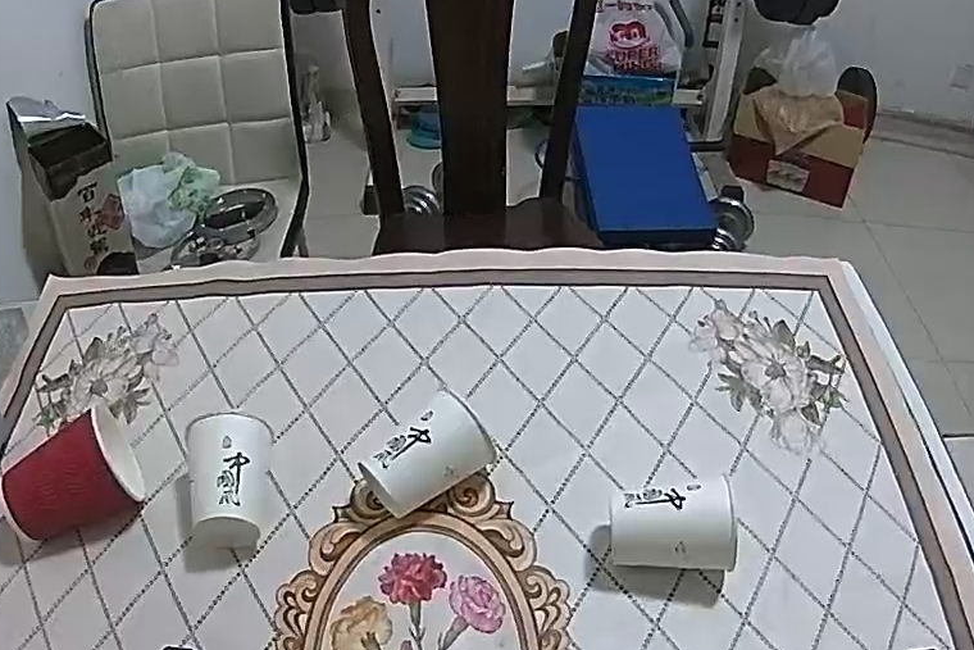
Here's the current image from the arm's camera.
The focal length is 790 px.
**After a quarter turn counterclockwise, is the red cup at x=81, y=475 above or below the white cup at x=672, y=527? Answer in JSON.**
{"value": "below"}

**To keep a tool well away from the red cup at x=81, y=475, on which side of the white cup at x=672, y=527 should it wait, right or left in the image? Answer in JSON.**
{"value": "right"}

